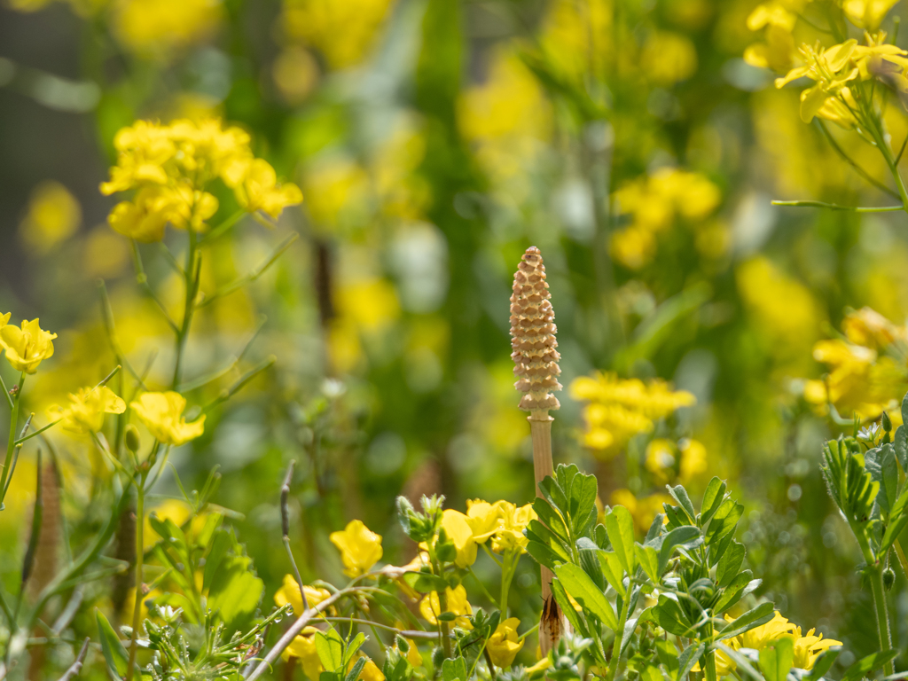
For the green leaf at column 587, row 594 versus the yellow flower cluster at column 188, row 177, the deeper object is the yellow flower cluster.
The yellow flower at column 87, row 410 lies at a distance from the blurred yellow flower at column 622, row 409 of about 9 inches.
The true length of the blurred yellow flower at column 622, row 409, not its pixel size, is 2 inches.
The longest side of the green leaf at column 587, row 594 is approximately 1 inch.
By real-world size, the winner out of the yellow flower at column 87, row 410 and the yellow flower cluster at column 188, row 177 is the yellow flower cluster.
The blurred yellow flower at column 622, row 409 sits 21 inches from the camera.
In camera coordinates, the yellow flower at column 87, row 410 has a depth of 15 inches.
